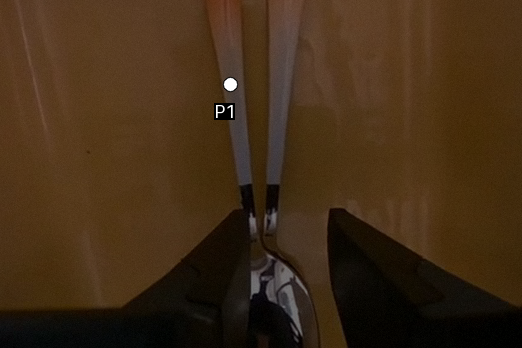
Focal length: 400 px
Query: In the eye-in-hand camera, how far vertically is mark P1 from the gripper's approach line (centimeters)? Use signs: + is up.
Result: 3.9
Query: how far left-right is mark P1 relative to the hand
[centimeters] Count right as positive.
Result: -1.6
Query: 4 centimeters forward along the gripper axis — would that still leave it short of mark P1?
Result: no
